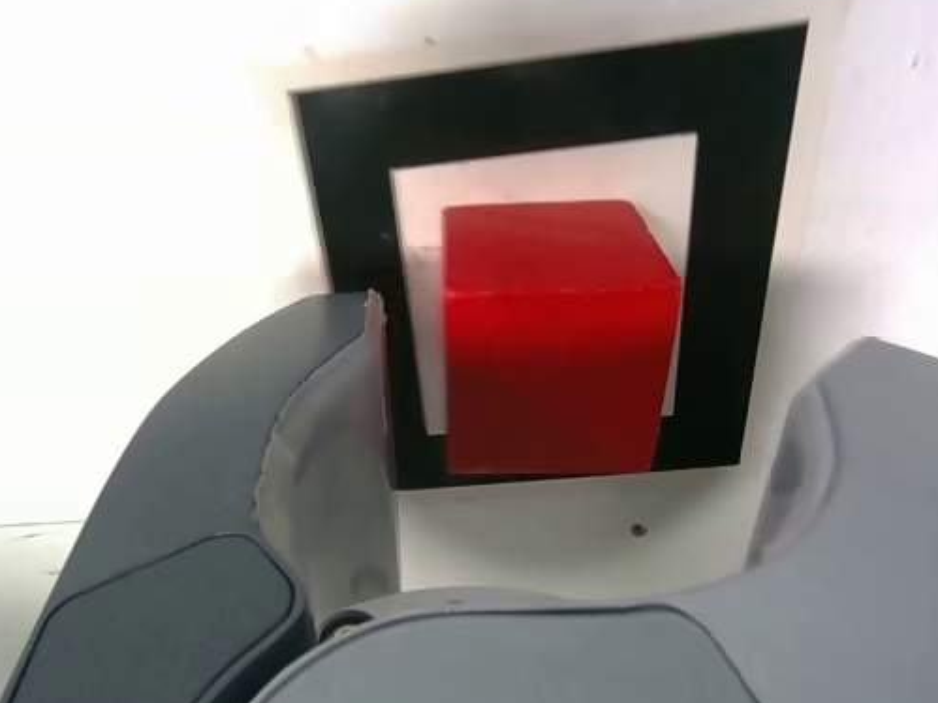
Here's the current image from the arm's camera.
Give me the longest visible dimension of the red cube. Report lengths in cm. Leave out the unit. 5
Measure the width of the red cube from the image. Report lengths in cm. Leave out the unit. 4
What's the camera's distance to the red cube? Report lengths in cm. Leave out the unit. 12
